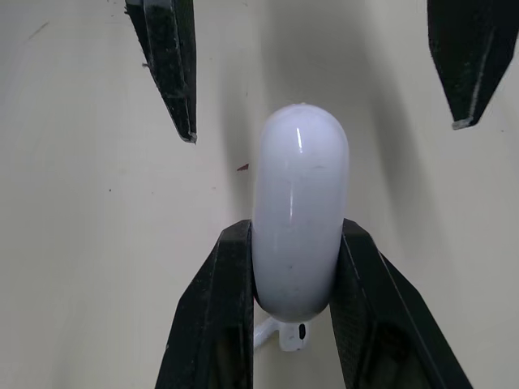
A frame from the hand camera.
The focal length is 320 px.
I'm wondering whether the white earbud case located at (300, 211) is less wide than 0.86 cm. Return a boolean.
false
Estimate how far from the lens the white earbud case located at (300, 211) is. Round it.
7 cm
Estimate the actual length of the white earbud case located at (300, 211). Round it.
5 cm
